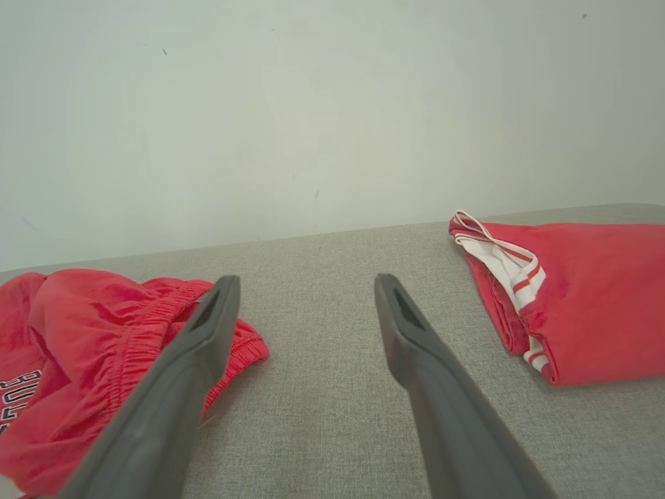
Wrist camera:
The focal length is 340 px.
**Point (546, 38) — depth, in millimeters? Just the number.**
430

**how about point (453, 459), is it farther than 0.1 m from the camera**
No

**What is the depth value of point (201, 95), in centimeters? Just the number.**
48.5

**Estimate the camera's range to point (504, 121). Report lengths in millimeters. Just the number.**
481

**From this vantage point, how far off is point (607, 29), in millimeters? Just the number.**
421

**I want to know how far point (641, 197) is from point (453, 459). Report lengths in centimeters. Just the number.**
65.4

